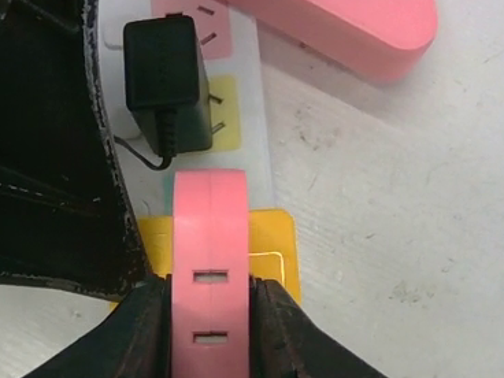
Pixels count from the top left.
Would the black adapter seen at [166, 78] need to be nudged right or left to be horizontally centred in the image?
right
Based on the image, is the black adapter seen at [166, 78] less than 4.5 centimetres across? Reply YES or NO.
YES
